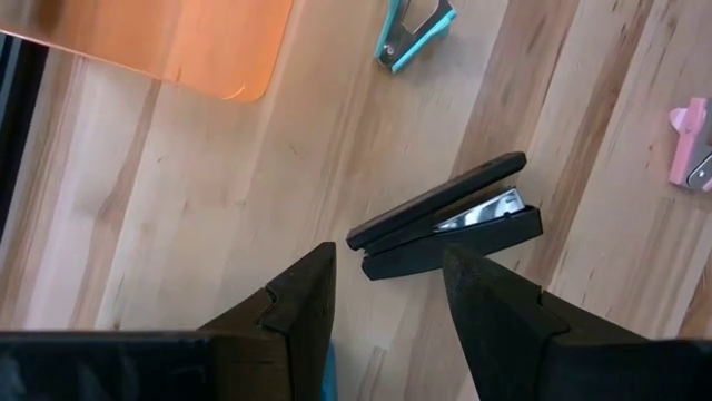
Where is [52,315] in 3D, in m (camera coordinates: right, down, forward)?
(-0.244, 0.089, 0.285)

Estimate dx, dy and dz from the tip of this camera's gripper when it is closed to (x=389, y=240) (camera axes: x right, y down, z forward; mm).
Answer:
(10, 4, 117)

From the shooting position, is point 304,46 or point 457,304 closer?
point 457,304

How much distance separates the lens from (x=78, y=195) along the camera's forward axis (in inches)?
10.98

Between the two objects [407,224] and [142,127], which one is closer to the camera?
[407,224]

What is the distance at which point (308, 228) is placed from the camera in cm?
26.2

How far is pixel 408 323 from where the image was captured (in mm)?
257

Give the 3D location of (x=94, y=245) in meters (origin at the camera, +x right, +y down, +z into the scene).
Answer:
(-0.207, 0.033, 0.279)

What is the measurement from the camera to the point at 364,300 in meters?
0.26

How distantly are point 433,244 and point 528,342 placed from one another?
16.2 centimetres

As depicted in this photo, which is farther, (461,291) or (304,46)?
(304,46)

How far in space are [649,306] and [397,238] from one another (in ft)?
0.58

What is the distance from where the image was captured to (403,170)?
253 millimetres

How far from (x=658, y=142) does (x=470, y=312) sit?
236 millimetres

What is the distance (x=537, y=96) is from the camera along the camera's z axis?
0.24m

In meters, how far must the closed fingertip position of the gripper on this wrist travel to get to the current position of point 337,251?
0.15

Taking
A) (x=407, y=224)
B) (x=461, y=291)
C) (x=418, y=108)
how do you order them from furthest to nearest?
(x=418, y=108) → (x=407, y=224) → (x=461, y=291)

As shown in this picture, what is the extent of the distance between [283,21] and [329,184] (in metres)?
0.12

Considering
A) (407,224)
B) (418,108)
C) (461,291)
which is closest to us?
(461,291)

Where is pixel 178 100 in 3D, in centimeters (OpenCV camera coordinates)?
(-13.4, -7.7, 26.8)

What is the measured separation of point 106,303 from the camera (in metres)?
0.28

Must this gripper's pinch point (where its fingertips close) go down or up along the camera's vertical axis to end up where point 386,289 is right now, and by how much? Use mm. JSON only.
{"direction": "down", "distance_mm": 42}

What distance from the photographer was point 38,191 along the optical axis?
0.925ft

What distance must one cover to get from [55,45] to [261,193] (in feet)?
0.63

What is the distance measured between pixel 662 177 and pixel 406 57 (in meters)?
0.19

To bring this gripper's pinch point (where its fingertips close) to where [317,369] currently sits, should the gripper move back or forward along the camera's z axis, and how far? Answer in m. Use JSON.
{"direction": "back", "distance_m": 0.028}

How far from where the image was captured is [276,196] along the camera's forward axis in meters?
0.26
